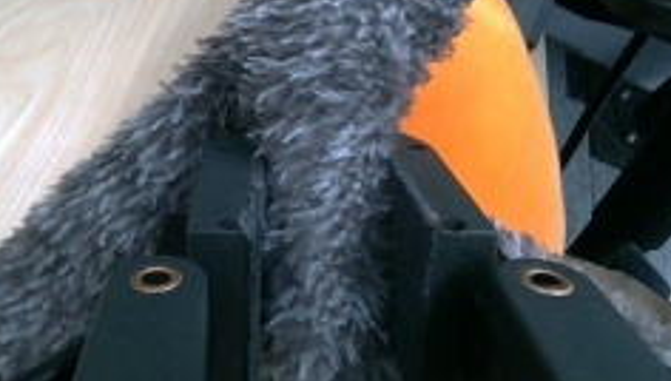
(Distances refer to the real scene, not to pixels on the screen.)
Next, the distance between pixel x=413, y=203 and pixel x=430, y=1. Approximately 41 millimeters.
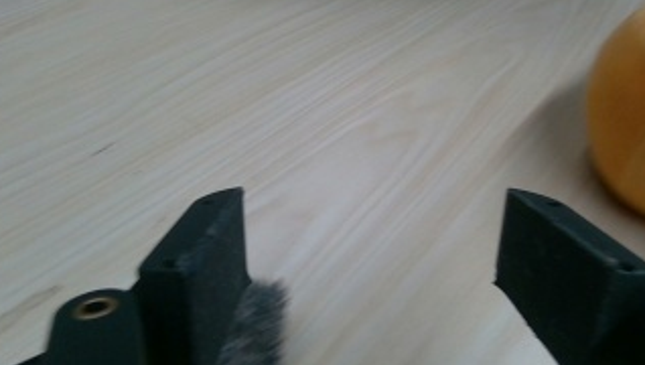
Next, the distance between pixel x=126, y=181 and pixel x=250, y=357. Approximately 109 millimeters.
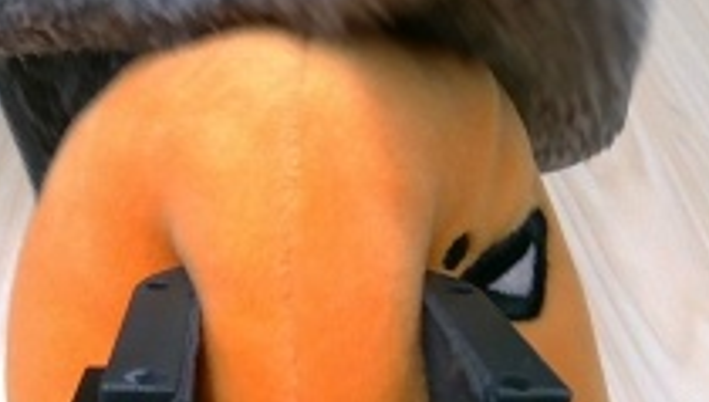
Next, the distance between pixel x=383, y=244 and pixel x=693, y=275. Approximately 213 millimeters.
